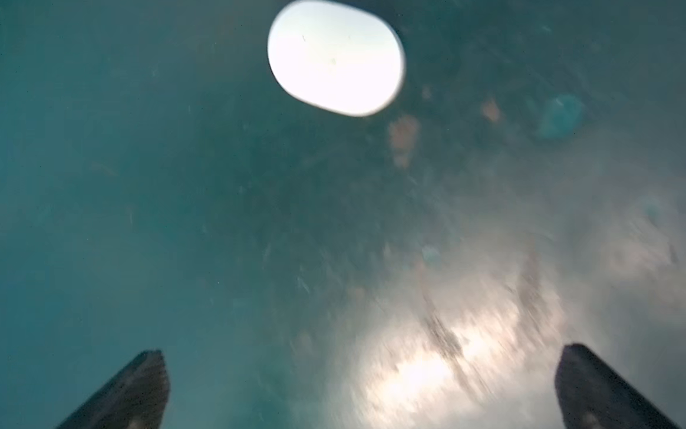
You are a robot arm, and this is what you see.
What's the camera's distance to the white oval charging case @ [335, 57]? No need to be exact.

15 cm

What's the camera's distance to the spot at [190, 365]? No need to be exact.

27 cm

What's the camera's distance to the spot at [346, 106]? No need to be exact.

16 cm

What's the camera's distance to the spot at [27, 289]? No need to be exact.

29 cm

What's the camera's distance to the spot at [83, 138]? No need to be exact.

23 cm

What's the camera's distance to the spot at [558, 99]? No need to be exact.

16 cm

